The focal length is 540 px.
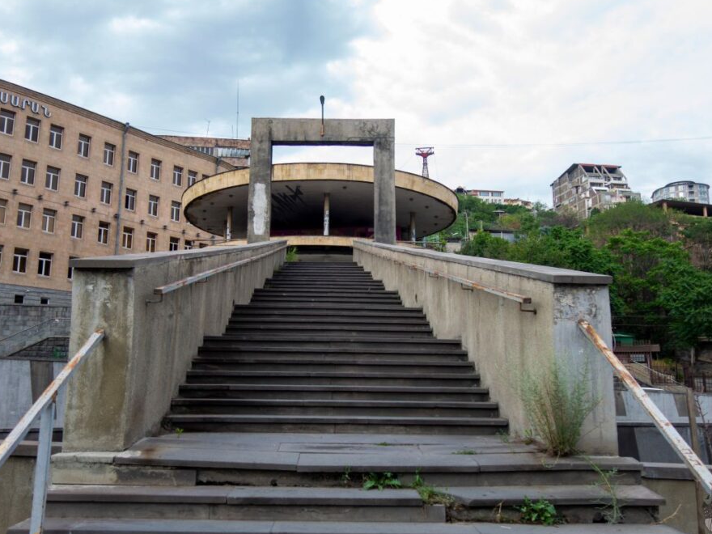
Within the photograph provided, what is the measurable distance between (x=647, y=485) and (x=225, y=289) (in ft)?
18.1

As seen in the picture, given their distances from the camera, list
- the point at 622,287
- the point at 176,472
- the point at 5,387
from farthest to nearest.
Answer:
the point at 622,287
the point at 5,387
the point at 176,472

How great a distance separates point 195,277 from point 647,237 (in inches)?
2083

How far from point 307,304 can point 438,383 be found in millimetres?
3588

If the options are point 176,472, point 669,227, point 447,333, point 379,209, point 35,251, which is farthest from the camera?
point 669,227

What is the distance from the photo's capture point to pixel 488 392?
5.85 m

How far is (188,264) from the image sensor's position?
573 centimetres

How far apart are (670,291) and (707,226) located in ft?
58.9

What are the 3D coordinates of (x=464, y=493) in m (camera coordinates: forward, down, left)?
(3.71, 1.53, -0.73)

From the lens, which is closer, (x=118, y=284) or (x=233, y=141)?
(x=118, y=284)

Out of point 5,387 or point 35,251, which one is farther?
point 35,251

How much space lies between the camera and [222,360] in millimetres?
6329

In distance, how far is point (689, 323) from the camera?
36830 mm

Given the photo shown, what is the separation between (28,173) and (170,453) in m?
35.1

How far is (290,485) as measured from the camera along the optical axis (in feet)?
12.6

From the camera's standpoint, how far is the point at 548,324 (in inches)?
175

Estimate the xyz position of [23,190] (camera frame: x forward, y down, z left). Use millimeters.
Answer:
(32389, -4653, 20213)

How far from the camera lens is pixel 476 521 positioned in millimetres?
3529

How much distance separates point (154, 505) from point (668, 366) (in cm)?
3977

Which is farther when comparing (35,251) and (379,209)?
(35,251)

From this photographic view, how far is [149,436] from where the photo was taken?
4592 millimetres

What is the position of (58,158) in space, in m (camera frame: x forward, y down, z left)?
(34.23, -6.99, 19.09)

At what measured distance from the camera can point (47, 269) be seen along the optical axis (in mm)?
33281
